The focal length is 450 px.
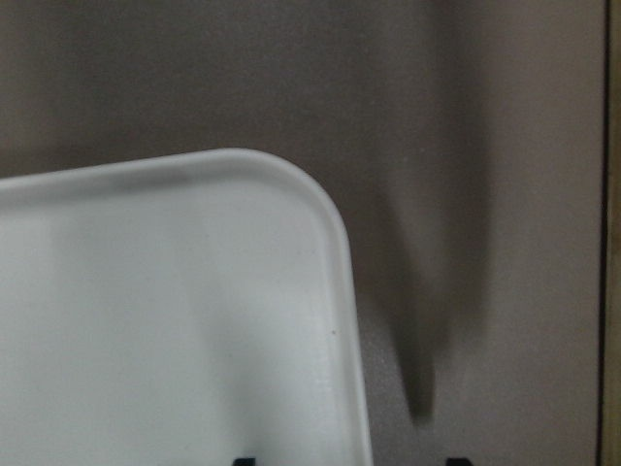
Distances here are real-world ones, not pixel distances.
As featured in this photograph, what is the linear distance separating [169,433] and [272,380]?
44 millimetres

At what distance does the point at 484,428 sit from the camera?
171 mm

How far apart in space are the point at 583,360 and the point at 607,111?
89 millimetres

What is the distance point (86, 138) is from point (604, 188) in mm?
171

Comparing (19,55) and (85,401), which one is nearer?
(19,55)

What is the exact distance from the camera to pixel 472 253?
156mm

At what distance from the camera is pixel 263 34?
138mm

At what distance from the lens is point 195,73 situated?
5.50 inches

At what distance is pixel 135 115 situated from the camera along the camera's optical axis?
0.14 m

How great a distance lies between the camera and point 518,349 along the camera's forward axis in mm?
164

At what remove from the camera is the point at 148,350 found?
15.9cm

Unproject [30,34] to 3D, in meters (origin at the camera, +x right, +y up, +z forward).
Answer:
(-0.085, 0.060, 0.135)

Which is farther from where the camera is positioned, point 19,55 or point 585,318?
point 585,318

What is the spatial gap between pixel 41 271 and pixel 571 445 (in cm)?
20.6

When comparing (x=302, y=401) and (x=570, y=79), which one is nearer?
(x=570, y=79)

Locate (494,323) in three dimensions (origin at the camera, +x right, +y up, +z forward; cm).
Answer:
(6.6, -3.3, 16.2)

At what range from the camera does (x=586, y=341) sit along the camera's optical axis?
0.16 metres

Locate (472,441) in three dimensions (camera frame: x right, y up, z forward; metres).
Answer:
(0.061, -0.080, 0.172)

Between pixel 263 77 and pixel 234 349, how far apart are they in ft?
0.30

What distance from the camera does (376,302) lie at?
158mm

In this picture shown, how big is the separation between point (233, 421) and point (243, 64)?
12.5 centimetres
